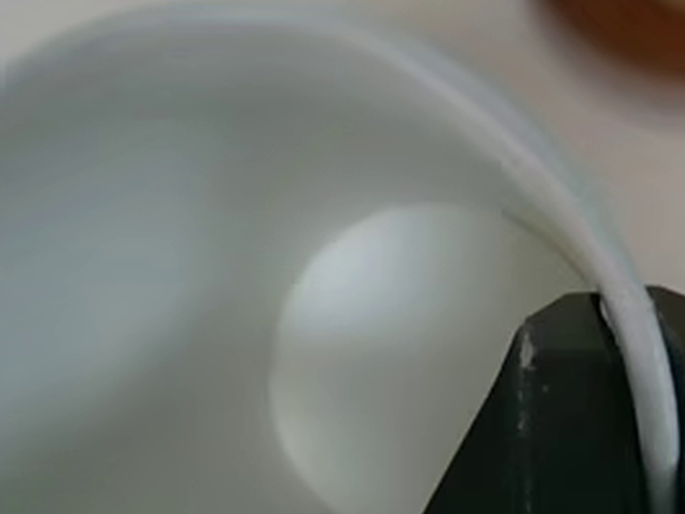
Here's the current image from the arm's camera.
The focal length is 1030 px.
### farther from camera: the spot at [86, 414] or the spot at [572, 89]?
spot at [572, 89]

### farther from camera: the spot at [502, 401] or the spot at [606, 1]?
spot at [606, 1]

### farther from camera: the spot at [523, 58] or the spot at [660, 435]?
spot at [523, 58]

### Find the depth of the spot at [675, 65]. (Unit: inches)
9.1

### The spot at [606, 1] to the spot at [523, 58], how far? (Unit: inches)
1.1

